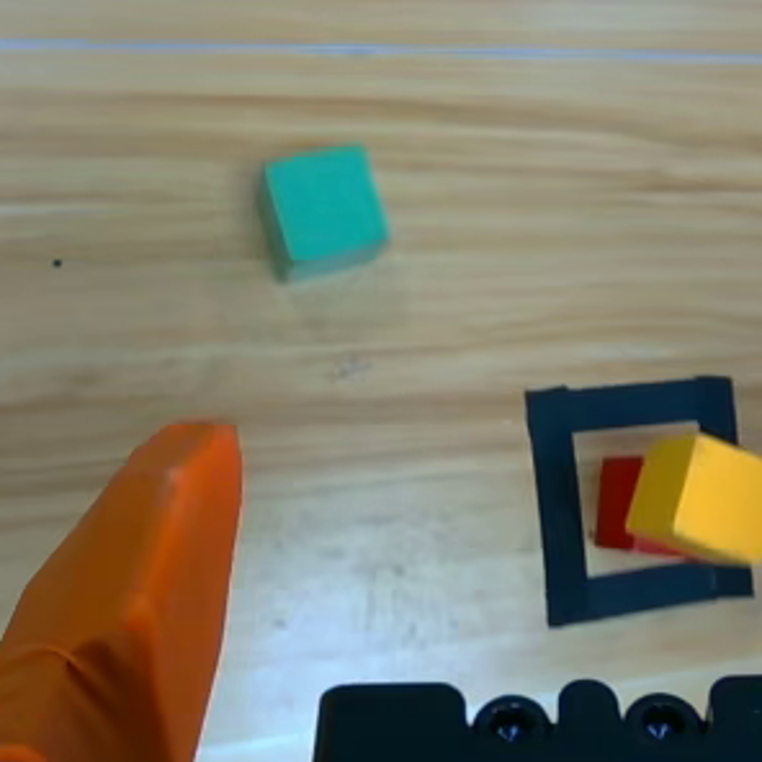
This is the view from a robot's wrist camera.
Operator: width of the green cube at 317,202 (centimeters)? Round it.
Robot: 4 centimeters
Operator: What's the length of the vector from the yellow cube at 706,500 to the green cube at 317,202 (centimeters)? Round it.
Robot: 18 centimeters
Operator: How far does the camera sit from the green cube at 317,202 (centimeters)? Round it.
Robot: 39 centimeters
